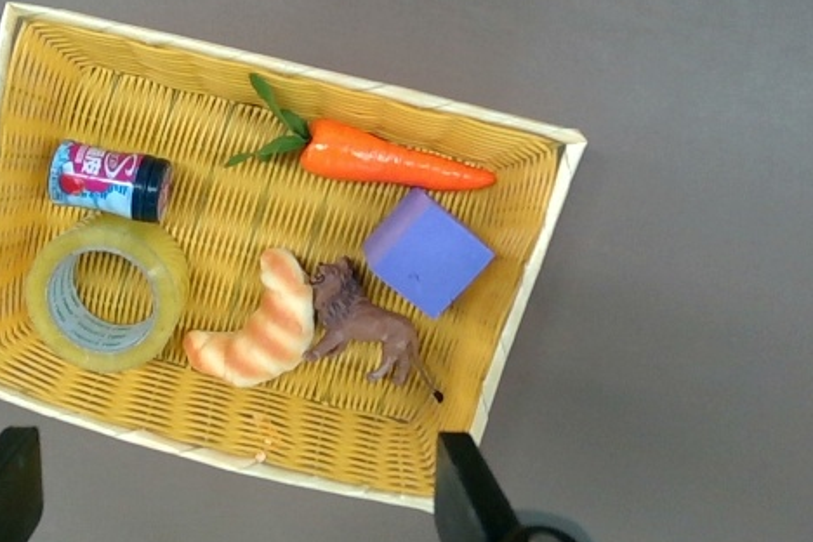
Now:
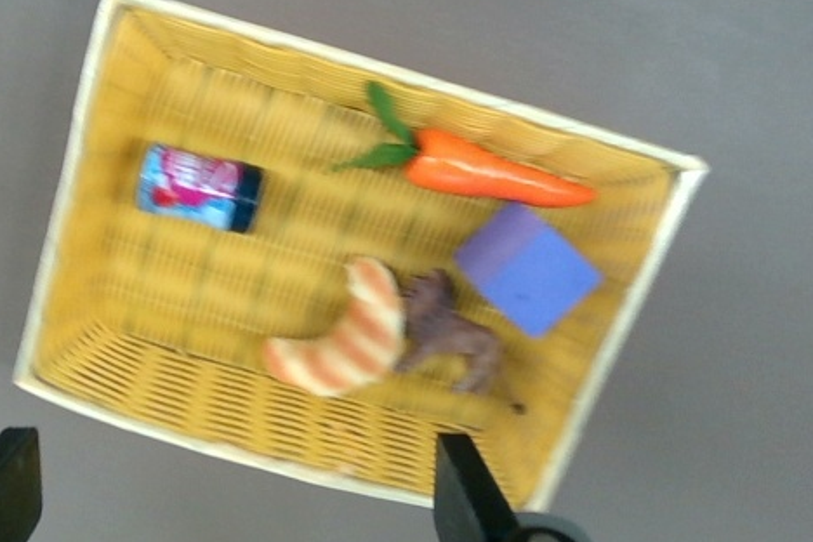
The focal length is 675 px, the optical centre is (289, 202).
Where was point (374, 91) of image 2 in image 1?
[256, 82]
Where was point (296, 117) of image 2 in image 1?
[198, 115]
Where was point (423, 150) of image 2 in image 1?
[313, 138]
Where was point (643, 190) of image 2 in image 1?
[534, 168]
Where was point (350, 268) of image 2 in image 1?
[261, 259]
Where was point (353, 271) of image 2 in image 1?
[262, 261]
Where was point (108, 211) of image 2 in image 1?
[29, 211]
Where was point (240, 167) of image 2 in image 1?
[141, 162]
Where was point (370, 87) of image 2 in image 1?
[252, 79]
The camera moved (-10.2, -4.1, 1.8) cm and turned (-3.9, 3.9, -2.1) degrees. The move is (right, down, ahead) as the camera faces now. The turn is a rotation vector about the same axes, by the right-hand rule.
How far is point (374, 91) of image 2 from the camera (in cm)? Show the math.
In image 1: (256, 82)
Lens distortion: small
Corrected for the turn = (256, 82) rotated by (3.9, -3.9, 2.1) degrees = (214, 31)
Disparity in x = 214 - 374 = -160 px
Pixels from centre = 214 - 289 = -75 px
Depth = (focal length * move right - pixels from centre * move ahead) / disparity = (675 * (-10.2) - (-75) * 1.8) / (-160) = (-6885 - (-135)) / (-160) = -6750 / (-160) = 42.2 cm
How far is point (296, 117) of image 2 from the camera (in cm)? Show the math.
In image 1: (198, 115)
Lens distortion: small
Corrected for the turn = (198, 115) rotated by (3.9, -3.9, 2.1) degrees = (154, 62)
Disparity in x = 154 - 296 = -142 px
Pixels from centre = 154 - 289 = -135 px
Depth = (focal length * move right - pixels from centre * move ahead) / disparity = (675 * (-10.2) - (-135) * 1.8) / (-142) = (-6885 - (-243)) / (-142) = -6642 / (-142) = 46.8 cm
